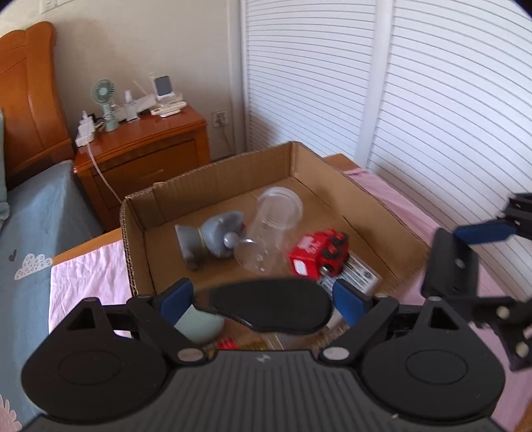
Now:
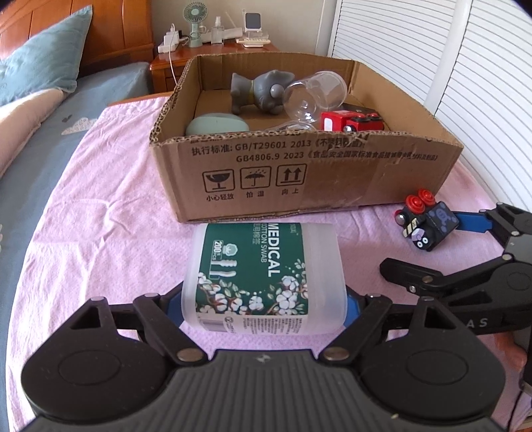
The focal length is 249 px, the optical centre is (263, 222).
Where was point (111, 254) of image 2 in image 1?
out of view
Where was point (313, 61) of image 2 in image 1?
[250, 160]
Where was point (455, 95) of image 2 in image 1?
[391, 118]
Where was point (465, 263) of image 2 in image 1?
hidden
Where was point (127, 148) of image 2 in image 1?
hidden
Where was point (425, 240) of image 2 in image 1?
hidden
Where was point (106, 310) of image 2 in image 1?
on the gripper
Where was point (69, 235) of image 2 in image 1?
out of view
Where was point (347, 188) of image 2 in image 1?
hidden
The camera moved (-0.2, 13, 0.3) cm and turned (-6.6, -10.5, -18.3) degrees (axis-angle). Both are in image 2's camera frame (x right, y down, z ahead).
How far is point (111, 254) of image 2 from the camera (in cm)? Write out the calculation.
Same point in image 1: out of view, so can't triangulate
Depth ≈ 16.8 cm
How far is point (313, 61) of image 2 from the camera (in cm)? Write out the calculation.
Same point in image 1: (250, 160)
Lens distortion: too large to triangulate
Depth ≈ 31.1 cm
